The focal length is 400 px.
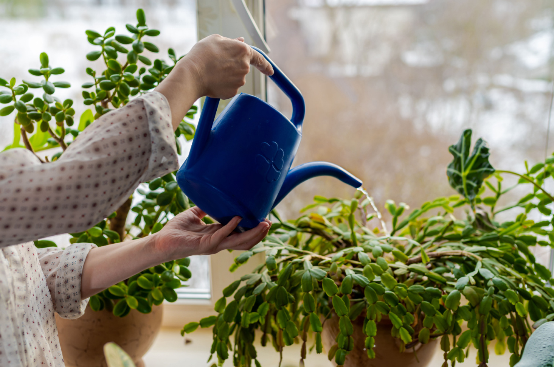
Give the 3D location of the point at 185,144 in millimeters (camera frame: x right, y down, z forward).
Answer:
(-251, -108, 1105)

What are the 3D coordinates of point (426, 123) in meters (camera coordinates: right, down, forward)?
(0.40, -0.16, 1.06)

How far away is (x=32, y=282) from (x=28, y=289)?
0.7 inches

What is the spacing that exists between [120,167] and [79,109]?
0.81 meters

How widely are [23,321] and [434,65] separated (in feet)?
3.32

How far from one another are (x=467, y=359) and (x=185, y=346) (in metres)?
0.74

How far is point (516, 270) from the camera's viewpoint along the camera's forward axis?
0.81 metres

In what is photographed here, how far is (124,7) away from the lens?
1025 millimetres

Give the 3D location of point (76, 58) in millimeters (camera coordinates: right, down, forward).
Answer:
(-527, -331, 1062)

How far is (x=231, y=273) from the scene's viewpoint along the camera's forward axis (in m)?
1.11

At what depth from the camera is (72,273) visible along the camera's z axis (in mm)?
640

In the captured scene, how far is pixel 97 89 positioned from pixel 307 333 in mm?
757

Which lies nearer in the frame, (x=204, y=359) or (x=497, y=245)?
(x=497, y=245)

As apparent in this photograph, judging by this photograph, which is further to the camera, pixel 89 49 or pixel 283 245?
pixel 89 49

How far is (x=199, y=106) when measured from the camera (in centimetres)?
105

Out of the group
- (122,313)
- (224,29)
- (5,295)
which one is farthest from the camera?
(224,29)

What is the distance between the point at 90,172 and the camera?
1.31 ft

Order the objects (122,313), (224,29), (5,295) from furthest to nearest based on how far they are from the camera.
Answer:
(224,29) → (122,313) → (5,295)

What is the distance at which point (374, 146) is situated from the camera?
1.09 meters

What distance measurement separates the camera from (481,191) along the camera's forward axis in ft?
3.02

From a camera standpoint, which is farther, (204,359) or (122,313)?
(204,359)

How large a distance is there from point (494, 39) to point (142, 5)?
35.5 inches

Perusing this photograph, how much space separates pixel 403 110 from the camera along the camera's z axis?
1.06 meters
